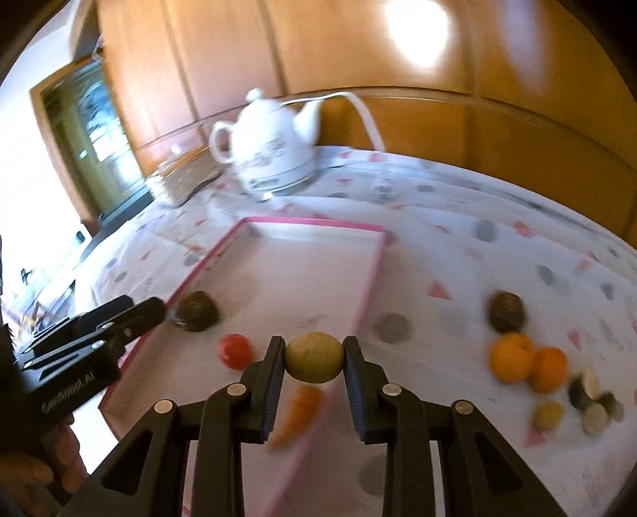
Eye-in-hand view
Kindly provide the distance between the point at (x=327, y=146) and the point at (x=347, y=158). (Unit: millimeters)
67 mm
Kindly provide the distance between the point at (x=336, y=166) and the point at (x=227, y=389). (Unit: millimeters)
459 mm
Kindly provide the distance between the point at (x=341, y=241) and the point at (x=247, y=178). (Unit: millimeters)
236 mm
Find the depth of the point at (x=336, y=166). (Unit: millimeters)
447 mm
The point at (x=227, y=389) and the point at (x=279, y=189): which is further from the camera?
the point at (x=279, y=189)
Next: the point at (x=341, y=241) or the point at (x=327, y=146), which is closer to the camera?
the point at (x=341, y=241)
Depth estimate for the point at (x=347, y=158), please. (Unit: millimeters)
423 mm
